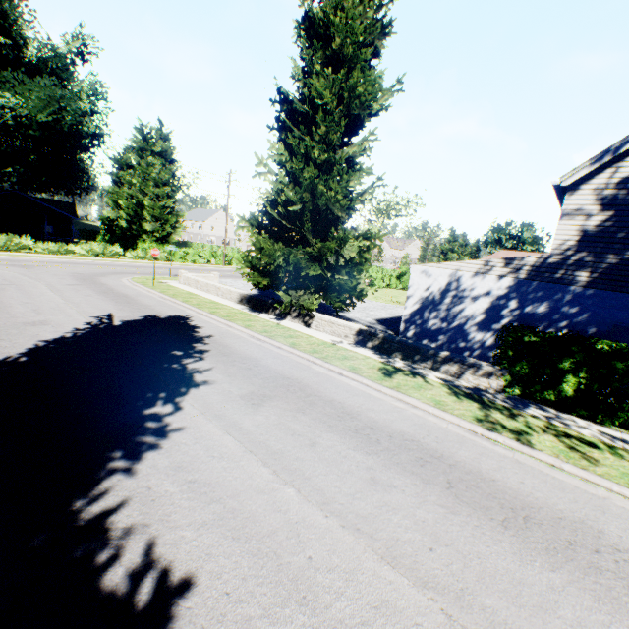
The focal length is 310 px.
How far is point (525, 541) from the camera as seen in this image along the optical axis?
4.32 metres

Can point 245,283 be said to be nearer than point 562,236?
No

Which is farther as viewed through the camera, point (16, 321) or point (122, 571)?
point (16, 321)

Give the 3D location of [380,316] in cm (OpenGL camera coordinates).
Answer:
(424, -16, -2009)

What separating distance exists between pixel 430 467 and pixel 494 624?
8.08ft

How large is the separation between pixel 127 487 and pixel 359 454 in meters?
3.67

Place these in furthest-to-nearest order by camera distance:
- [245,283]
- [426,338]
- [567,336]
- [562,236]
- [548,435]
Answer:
[245,283] → [426,338] → [562,236] → [567,336] → [548,435]

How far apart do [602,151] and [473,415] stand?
936 cm

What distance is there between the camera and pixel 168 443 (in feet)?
17.5

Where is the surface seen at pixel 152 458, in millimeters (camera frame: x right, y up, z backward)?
(-2532, -2255, -4926)

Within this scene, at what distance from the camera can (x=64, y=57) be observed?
95.0 ft

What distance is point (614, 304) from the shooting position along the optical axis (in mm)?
10211

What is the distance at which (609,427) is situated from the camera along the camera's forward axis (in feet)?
26.5

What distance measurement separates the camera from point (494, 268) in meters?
12.4

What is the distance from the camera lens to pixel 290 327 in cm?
1387

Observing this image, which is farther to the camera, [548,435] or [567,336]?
[567,336]

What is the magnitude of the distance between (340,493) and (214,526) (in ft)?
5.98

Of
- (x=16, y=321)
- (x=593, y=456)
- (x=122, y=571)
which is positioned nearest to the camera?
(x=122, y=571)

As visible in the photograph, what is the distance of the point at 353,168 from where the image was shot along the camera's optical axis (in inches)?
619

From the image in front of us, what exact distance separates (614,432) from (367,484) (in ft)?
23.6

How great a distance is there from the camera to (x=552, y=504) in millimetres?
5113

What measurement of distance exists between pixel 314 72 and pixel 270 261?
783 centimetres

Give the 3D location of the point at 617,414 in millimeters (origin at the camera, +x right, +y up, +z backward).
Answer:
(7581, -2494, -7863)
